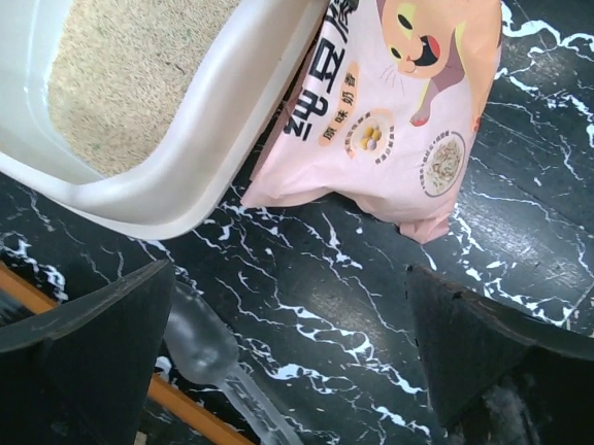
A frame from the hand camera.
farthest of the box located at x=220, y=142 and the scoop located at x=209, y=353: scoop
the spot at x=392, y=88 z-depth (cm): 25.8
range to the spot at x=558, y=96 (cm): 35.4
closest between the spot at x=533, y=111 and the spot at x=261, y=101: spot at x=261, y=101
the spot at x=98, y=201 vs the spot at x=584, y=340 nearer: spot at x=584, y=340
